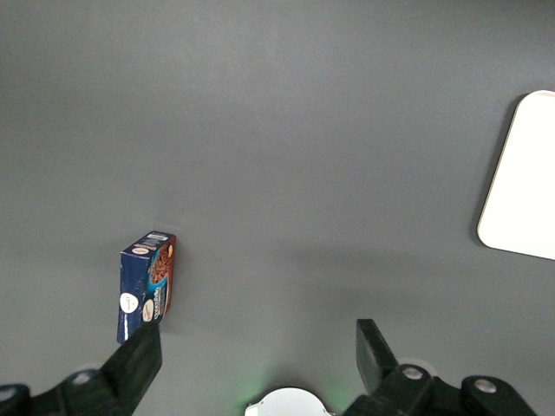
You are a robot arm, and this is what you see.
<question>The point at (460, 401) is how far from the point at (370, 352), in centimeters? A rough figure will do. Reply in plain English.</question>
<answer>The distance separating the point at (370, 352) and the point at (460, 401) is roughly 3cm.</answer>
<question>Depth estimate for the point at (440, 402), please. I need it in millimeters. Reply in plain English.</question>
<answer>The point at (440, 402) sits 98mm from the camera.</answer>
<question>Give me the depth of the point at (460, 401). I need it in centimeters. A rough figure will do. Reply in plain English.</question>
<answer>From the viewpoint of this photo, the point at (460, 401) is 10cm away.</answer>
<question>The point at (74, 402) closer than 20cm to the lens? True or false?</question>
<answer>True.</answer>
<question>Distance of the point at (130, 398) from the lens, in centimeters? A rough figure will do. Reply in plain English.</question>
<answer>From the viewpoint of this photo, the point at (130, 398) is 12cm away.</answer>
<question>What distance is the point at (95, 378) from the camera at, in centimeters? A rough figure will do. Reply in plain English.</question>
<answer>The camera sees the point at (95, 378) at a depth of 10cm.</answer>
